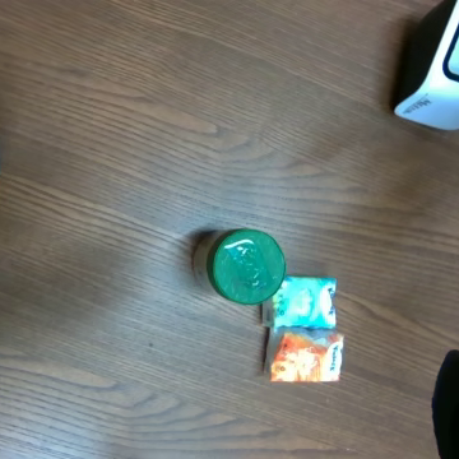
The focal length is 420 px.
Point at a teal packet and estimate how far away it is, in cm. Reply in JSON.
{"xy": [300, 306], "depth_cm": 41.6}
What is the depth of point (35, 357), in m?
0.405
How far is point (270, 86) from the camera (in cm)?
45.2
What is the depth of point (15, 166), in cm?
40.7
